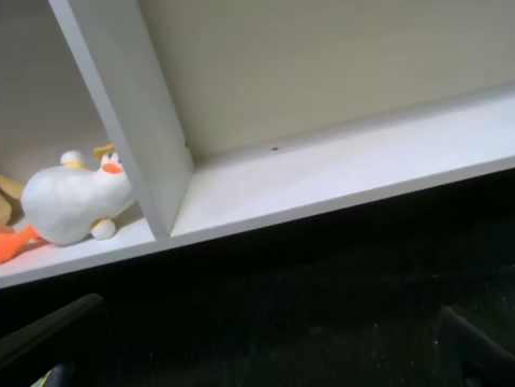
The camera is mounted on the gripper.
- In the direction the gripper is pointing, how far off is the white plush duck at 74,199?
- 20.5cm
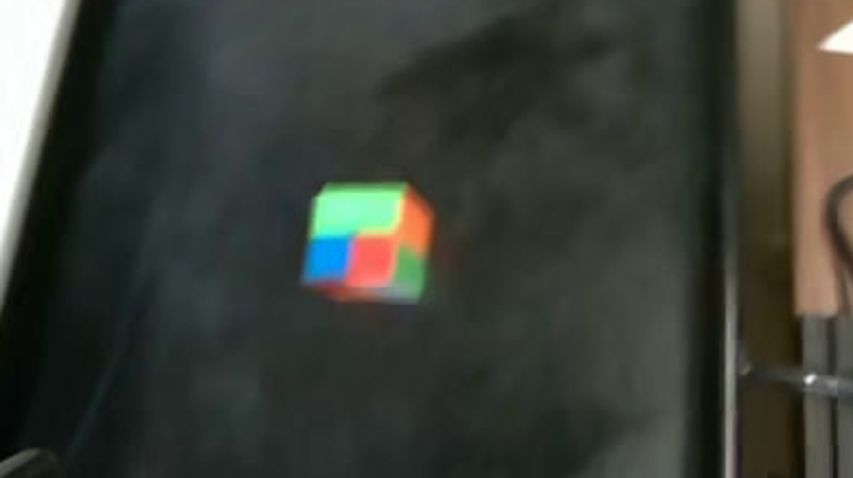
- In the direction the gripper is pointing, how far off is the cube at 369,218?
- 27.1cm
